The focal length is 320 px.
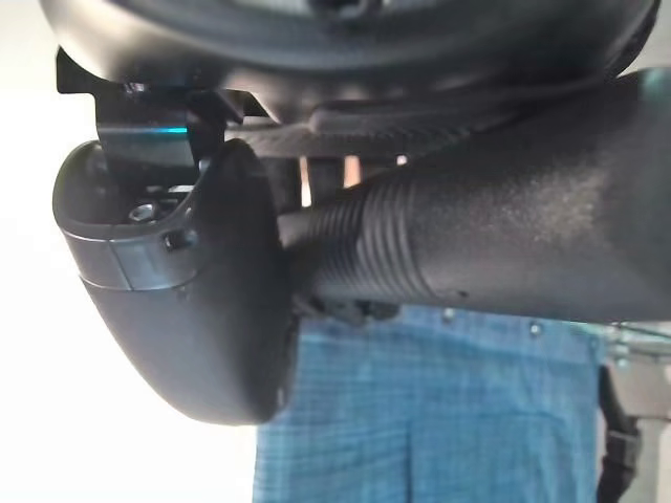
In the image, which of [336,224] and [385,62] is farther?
[336,224]

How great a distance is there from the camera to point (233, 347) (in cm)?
7.2

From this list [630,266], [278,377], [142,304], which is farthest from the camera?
[278,377]

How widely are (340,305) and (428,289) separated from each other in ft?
0.129

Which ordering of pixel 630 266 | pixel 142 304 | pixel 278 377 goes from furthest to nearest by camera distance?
pixel 278 377 → pixel 142 304 → pixel 630 266

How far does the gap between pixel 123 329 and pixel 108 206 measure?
2.5cm

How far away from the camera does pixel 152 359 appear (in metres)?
0.071

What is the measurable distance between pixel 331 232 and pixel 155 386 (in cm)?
5.7

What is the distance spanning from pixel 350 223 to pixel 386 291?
0.055 ft

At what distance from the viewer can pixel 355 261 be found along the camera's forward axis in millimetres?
68

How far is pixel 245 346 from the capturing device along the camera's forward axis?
7.4 centimetres

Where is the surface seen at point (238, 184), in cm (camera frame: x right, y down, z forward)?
(-1.9, -1.6, 6.4)

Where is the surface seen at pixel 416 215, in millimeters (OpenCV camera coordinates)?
(16, -9, 60)

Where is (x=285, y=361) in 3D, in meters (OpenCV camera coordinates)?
(-0.014, 0.029, 0.091)

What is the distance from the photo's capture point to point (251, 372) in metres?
0.079

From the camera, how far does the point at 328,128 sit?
60 mm

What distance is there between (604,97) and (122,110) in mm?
76

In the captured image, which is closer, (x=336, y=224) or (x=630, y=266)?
(x=630, y=266)

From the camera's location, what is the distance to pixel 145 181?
0.061 m

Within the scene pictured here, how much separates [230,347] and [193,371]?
11mm

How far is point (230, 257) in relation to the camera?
0.063m

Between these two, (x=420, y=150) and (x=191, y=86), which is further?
(x=420, y=150)

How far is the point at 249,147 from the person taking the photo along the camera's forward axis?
0.223 feet
